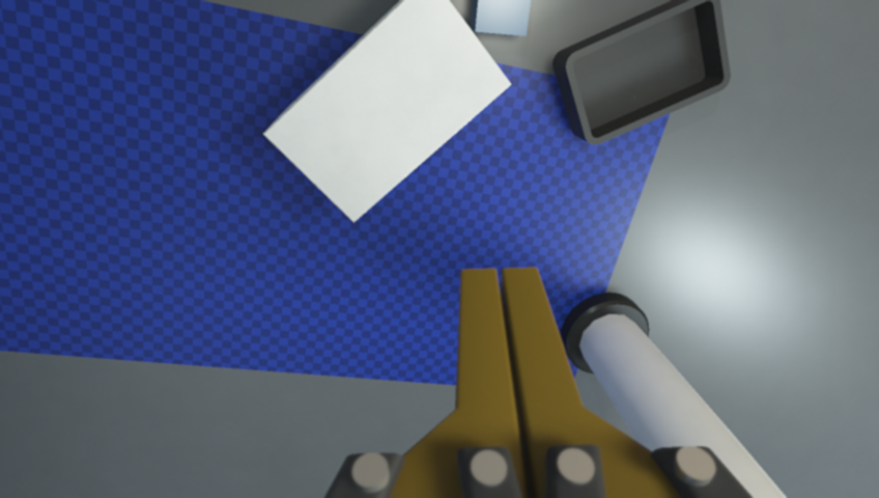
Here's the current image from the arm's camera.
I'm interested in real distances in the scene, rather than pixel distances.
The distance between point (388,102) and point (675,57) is 264 mm.
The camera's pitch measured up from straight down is 25°.
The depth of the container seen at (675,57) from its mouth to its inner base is 26 mm.
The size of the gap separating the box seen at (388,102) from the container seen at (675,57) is 61 mm.
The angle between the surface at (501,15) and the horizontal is 0°.
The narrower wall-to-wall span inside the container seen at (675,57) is 67 mm.
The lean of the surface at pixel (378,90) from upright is 90°.
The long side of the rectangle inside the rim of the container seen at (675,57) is 117 mm.
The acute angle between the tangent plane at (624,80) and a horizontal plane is 0°.
